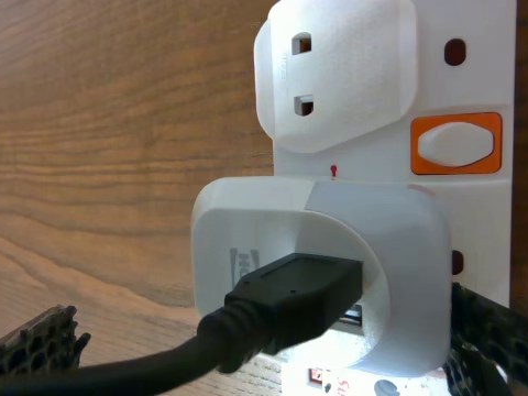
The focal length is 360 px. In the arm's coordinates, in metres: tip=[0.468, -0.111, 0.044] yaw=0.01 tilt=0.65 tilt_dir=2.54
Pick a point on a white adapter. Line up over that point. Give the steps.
White adapter: pixel (385, 72)
Spot straight below the gripper: (316, 273)
Offset right in the image ≈ 0.030 m
Offset up in the image ≈ 0.069 m
Image right, in the arm's axes = (cos(yaw), sin(yaw)) = (cos(0.01), sin(0.01)) = (1.000, 0.010)
Image up, in the arm's axes = (-sin(yaw), cos(yaw)) = (-0.010, 1.000)
Move = offset right × image right + offset up × image up = 0.030 × (1.000, 0.010) + 0.069 × (-0.010, 1.000) = (0.029, 0.069) m
Goal = tip + move = (0.468, -0.111) + (0.029, 0.069) = (0.497, -0.042) m
Distance to move = √(0.029² + 0.069²) = 0.075 m
Lined up to begin with (within 0.02 m)? 0.075 ≥ 0.02, so no
